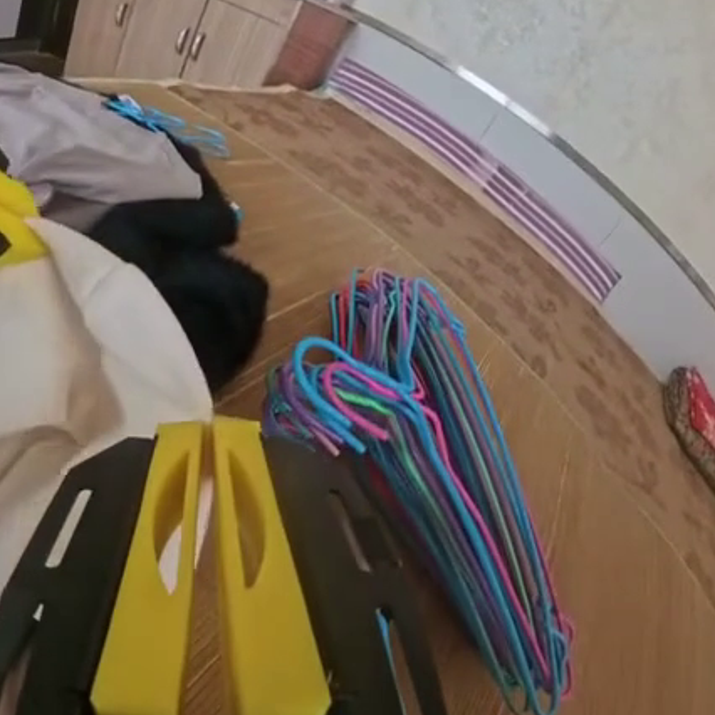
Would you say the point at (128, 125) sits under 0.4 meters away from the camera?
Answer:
nope
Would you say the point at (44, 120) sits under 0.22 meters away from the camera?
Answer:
nope
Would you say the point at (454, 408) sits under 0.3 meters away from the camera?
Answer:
nope
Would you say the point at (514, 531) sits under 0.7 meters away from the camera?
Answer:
yep
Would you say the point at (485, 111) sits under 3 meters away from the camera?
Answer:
yep
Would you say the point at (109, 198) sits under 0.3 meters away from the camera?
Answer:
nope
